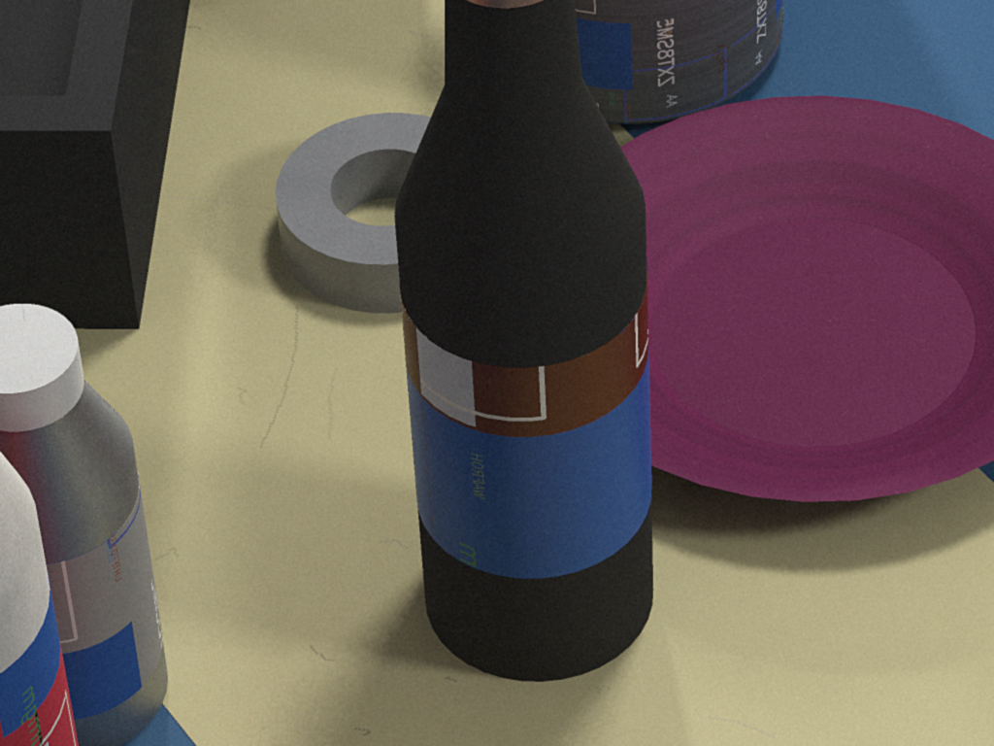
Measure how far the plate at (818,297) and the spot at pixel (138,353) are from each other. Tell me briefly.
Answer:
Looks like 19.0 cm.
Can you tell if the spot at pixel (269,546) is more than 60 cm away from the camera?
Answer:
Yes
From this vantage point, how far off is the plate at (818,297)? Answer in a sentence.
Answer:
Its depth is about 115.2 cm.
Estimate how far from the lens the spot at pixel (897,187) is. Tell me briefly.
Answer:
Close to 117.4 cm.
